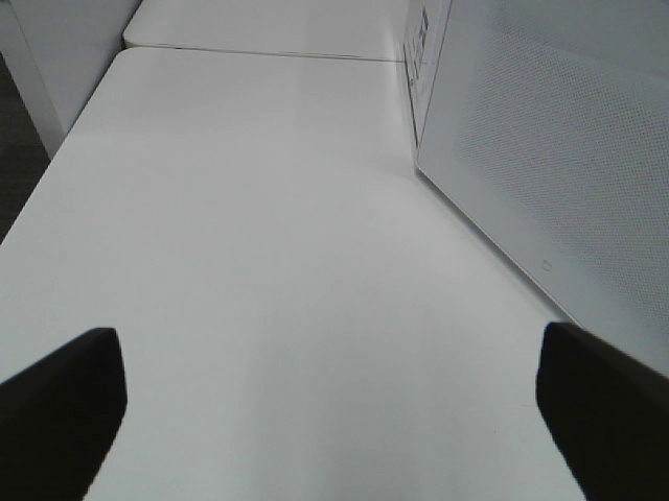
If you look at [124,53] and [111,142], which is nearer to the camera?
[111,142]

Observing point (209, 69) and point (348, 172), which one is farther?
point (209, 69)

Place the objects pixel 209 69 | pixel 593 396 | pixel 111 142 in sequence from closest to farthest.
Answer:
pixel 593 396 → pixel 111 142 → pixel 209 69

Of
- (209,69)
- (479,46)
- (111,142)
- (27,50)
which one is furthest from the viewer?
(209,69)

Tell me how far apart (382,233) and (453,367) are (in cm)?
14.2

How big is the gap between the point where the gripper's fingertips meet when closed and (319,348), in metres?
0.284

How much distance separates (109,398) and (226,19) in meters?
0.735

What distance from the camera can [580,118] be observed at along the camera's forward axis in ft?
1.119

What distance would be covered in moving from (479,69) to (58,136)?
44.0 centimetres

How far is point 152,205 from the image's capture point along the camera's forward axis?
500 mm

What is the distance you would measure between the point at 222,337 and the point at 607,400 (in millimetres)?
340

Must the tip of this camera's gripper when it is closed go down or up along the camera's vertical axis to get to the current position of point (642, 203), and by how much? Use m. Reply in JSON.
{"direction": "up", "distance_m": 0.047}

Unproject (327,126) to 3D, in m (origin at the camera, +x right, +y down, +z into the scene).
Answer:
(-0.006, -0.115, 0.587)

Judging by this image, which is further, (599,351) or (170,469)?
(170,469)

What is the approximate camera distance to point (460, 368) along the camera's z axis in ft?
1.273

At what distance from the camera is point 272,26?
0.742 metres

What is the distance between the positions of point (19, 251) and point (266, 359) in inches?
9.77

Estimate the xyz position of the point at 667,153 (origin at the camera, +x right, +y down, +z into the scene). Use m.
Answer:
(0.191, -0.042, 0.298)

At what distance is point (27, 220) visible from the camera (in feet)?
1.584

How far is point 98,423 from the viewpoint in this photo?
0.108 meters

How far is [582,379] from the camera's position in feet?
0.340

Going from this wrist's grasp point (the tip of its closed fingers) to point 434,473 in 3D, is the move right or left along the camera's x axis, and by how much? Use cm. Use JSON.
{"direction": "right", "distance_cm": 6.6}

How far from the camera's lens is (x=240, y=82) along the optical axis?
0.644 metres

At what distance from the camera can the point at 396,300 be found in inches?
16.86

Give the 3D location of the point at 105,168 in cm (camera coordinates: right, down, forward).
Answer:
(-23.4, -6.1, 53.4)

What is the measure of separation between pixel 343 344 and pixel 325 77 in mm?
380

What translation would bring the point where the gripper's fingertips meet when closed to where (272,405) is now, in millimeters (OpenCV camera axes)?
(-42, 94, 245)
